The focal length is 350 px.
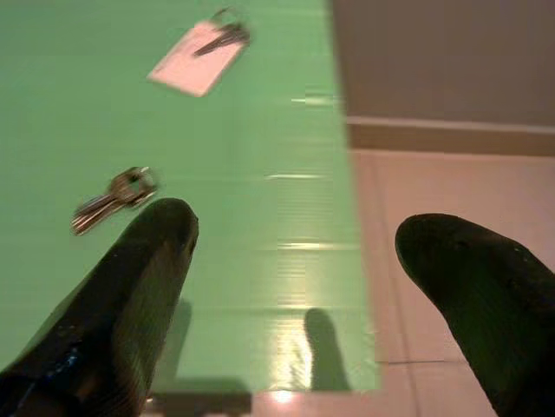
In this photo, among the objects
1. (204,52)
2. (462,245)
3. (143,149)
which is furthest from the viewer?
(204,52)

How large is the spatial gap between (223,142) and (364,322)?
0.149 meters

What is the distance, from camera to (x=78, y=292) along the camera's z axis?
2.48 inches

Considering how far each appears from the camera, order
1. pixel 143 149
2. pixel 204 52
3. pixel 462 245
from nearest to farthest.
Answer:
pixel 462 245, pixel 143 149, pixel 204 52

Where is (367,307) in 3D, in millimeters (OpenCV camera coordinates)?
(49, 56, 194)

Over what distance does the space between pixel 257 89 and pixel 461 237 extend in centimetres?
23.0

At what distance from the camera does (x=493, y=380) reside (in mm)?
71

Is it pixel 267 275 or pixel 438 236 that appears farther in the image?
pixel 267 275

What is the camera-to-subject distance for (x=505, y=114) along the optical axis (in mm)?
851

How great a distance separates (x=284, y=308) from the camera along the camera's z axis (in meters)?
0.190

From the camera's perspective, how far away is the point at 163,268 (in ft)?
0.247

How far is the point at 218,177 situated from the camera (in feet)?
0.761

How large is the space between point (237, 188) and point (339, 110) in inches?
4.16

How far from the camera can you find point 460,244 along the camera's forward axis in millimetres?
78

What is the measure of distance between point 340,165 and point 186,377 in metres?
0.160

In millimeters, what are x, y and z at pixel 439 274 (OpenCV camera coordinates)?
(40, 17, 87)

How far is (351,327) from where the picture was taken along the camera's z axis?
0.615 ft

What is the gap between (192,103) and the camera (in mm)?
266

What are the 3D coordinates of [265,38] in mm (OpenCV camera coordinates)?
(-11, -148, 312)

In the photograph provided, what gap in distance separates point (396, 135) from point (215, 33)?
0.670 meters

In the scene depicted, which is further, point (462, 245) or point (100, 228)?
point (100, 228)

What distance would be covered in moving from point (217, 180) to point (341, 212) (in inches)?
3.27

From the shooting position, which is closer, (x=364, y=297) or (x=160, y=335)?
(x=160, y=335)
